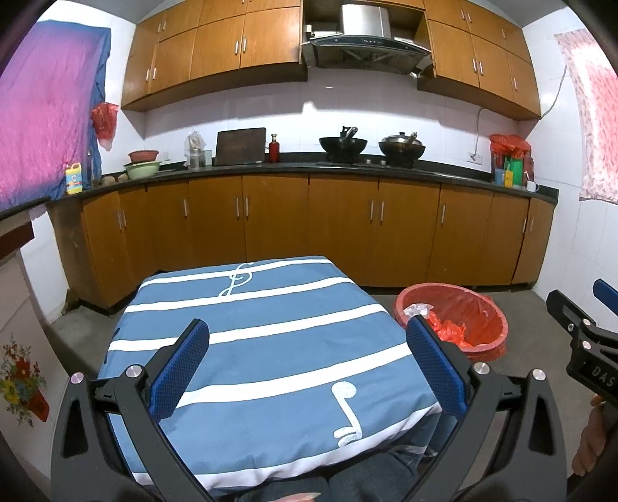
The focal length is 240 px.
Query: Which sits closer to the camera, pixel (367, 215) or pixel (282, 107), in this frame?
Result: pixel (367, 215)
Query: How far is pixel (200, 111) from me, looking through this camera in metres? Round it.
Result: 1.7
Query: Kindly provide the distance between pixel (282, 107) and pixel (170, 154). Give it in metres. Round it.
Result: 1.1
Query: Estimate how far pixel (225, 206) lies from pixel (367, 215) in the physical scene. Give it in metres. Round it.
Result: 0.8
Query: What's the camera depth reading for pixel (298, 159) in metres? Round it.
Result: 1.7
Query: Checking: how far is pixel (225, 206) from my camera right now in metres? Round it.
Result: 1.3
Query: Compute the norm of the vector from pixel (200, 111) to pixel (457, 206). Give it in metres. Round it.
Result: 2.1
